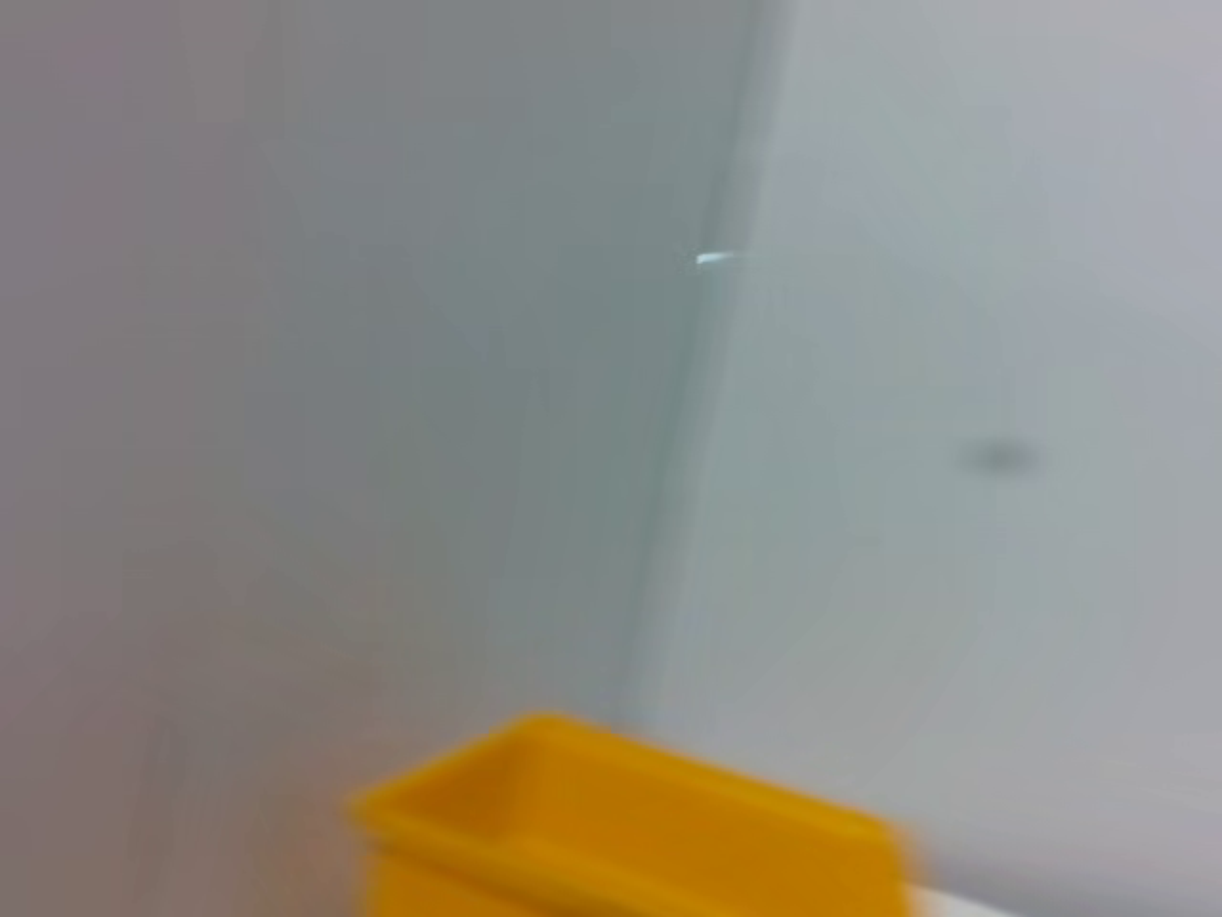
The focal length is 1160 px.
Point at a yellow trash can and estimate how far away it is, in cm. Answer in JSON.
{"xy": [629, 822], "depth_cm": 53.1}
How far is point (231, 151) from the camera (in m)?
0.405
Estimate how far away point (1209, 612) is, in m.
0.667
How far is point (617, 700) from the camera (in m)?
0.816
